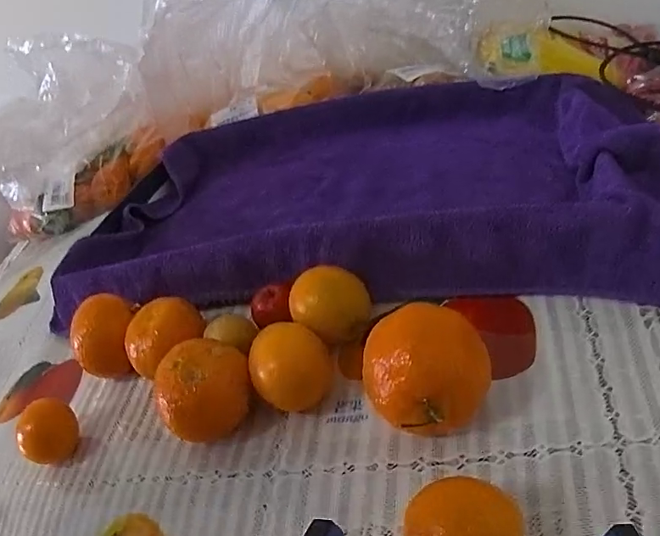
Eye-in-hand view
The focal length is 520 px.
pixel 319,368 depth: 19.2 centimetres.
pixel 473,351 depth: 16.0 centimetres.
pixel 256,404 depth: 21.2 centimetres.
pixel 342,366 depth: 21.5 centimetres.
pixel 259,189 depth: 38.3 centimetres.
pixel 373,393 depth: 16.8 centimetres.
